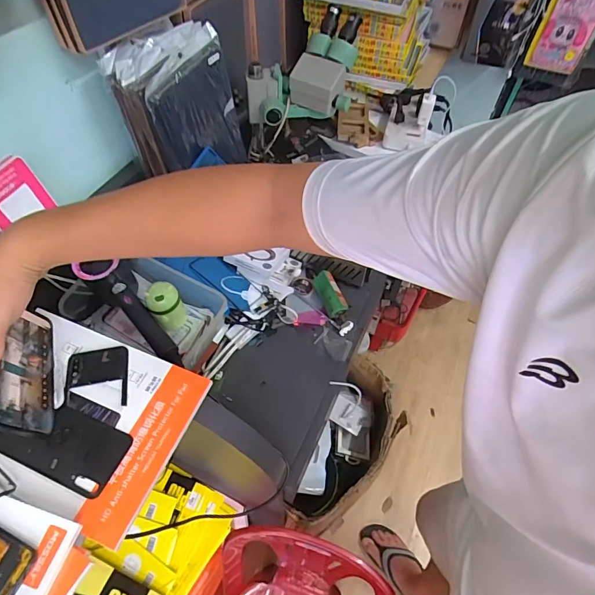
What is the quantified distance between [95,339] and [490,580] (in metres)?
0.510

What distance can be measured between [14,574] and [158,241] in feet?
1.059

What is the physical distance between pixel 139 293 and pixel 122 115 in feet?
1.062

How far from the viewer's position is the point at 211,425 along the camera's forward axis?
0.531 meters

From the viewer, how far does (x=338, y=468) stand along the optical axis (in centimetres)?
128.7

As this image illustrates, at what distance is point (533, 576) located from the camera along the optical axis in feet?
1.035

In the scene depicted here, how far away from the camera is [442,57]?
1.386 metres

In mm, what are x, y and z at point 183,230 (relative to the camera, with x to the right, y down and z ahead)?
(-111, -65, 403)

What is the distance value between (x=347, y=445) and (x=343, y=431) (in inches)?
1.77

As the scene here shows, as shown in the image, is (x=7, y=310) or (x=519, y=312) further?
(x=7, y=310)

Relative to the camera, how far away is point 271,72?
95.5 centimetres

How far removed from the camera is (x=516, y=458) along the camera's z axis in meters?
0.301

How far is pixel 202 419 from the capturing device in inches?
20.63

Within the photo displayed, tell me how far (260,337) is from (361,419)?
64.4 cm

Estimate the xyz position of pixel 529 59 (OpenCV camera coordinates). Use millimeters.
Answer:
(705, -725, 1275)

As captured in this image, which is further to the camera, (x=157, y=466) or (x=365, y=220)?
(x=157, y=466)

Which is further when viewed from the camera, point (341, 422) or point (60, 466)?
point (341, 422)

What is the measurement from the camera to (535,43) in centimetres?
125.3

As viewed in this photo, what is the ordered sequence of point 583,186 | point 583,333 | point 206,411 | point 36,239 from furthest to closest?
point 206,411 > point 36,239 > point 583,333 > point 583,186

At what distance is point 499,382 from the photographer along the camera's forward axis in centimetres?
29.5

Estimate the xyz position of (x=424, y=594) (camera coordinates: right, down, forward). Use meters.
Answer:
(0.342, 0.801, 1.116)

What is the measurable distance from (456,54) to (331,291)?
1.048 metres

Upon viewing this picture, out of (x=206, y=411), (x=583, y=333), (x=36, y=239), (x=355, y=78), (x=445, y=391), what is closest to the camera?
(x=583, y=333)
